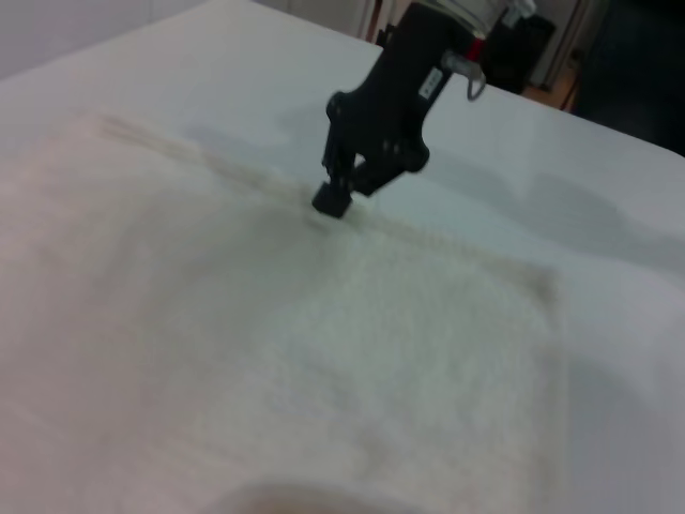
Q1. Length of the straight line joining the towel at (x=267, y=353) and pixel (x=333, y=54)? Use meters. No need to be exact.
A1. Around 0.49 m

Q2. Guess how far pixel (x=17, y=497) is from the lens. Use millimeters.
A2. Around 258 mm

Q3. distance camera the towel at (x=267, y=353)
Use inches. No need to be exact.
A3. Around 14 in

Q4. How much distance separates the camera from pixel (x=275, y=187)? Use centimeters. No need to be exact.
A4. Around 48 cm

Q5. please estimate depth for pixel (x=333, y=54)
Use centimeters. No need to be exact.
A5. Around 75 cm

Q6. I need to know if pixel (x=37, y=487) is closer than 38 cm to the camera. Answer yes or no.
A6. Yes

